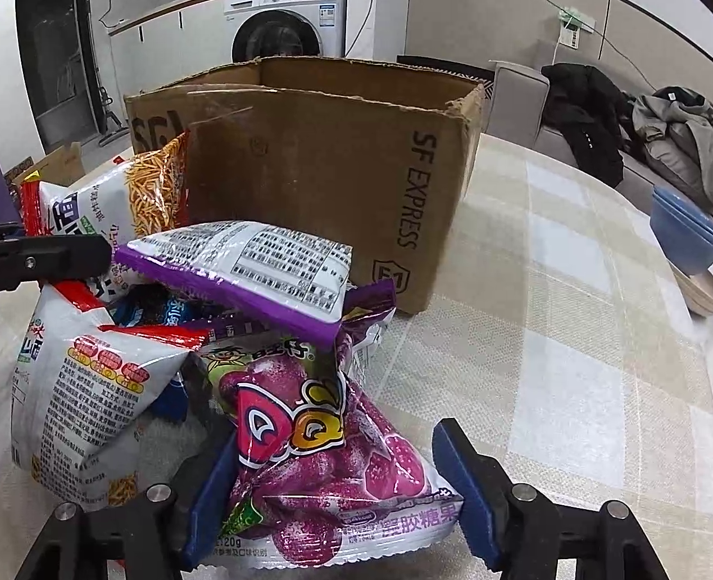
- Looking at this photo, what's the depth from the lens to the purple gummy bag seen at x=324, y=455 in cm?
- 8.4 centimeters.
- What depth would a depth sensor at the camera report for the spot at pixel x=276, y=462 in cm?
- 8.1 centimeters.
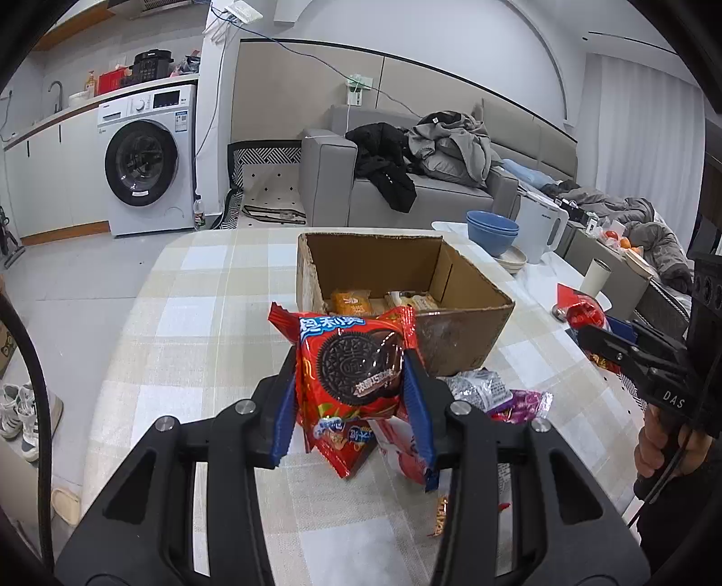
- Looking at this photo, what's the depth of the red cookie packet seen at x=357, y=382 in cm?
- 10.4 centimeters.
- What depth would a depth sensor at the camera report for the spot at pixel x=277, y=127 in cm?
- 185.5 centimeters.
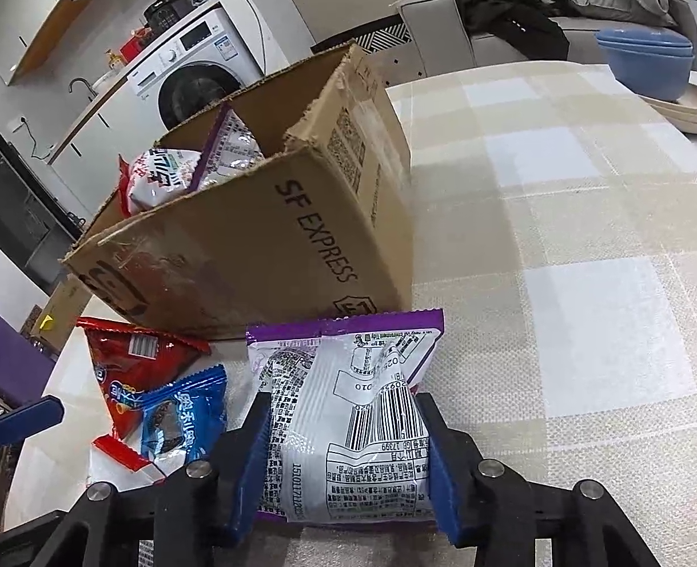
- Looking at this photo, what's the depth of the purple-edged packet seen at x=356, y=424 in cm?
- 10.6 centimeters.
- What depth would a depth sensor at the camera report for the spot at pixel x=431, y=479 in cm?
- 8.4 centimeters.
